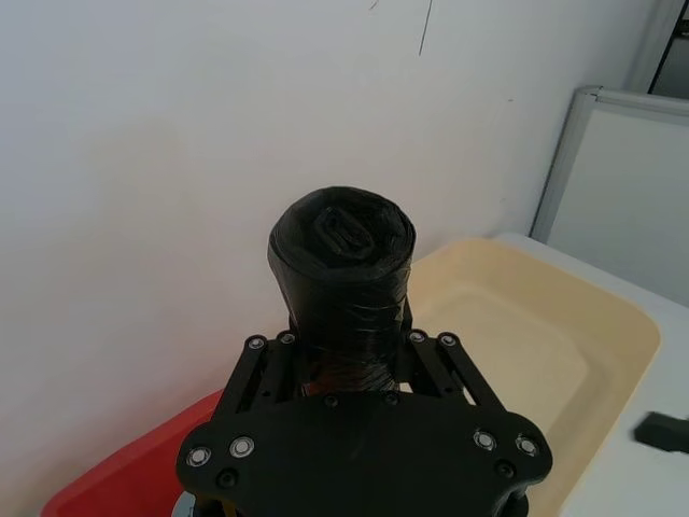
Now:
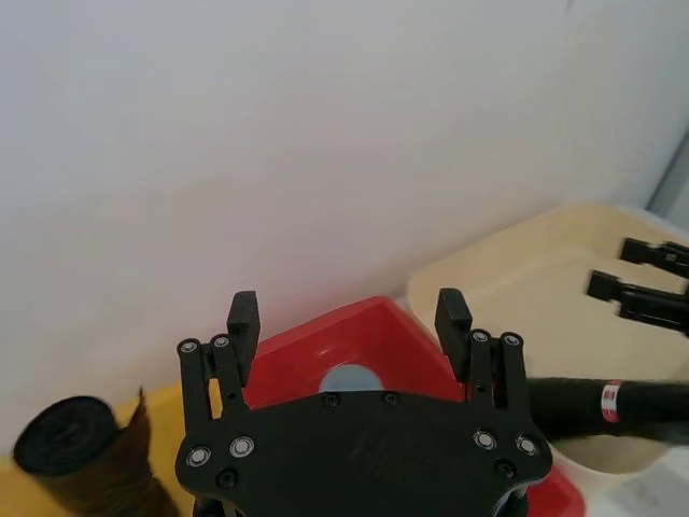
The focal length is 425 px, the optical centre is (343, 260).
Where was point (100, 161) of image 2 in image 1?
out of view
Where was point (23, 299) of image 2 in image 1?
out of view
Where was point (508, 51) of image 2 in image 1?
[411, 80]
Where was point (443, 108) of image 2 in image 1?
[347, 142]
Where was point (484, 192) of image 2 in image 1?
hidden
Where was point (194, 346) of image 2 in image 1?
on the gripper
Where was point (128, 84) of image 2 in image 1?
out of view
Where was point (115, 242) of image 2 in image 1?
out of view
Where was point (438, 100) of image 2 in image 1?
[341, 134]
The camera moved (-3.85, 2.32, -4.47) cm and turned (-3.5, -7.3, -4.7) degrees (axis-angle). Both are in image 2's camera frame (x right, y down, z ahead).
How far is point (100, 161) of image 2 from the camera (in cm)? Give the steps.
Same point in image 1: out of view, so can't triangulate
Estimated depth ~ 28.0 cm
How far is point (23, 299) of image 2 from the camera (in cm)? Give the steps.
Same point in image 1: out of view, so can't triangulate
Estimated depth ~ 29.5 cm
